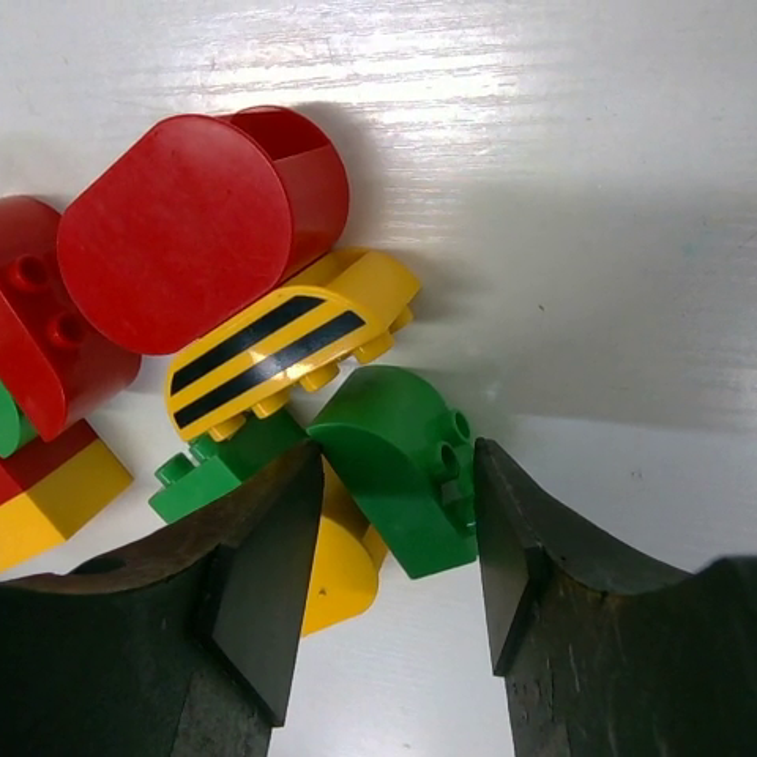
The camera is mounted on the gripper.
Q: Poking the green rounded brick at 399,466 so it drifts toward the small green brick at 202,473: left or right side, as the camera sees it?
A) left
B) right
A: B) right
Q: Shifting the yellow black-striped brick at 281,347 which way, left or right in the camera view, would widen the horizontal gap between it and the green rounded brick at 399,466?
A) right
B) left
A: B) left
